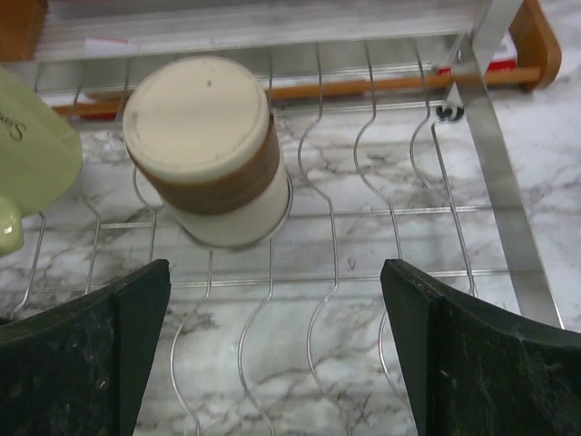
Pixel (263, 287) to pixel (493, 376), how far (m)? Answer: Roughly 0.198 m.
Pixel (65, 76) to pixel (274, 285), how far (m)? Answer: Roughly 0.227 m.
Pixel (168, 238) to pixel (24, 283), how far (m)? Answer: Roughly 0.114 m.
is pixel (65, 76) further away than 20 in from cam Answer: no
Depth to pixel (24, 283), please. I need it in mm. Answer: About 269 mm from the camera.
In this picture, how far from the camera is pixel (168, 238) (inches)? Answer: Somewhere near 10.9 in.
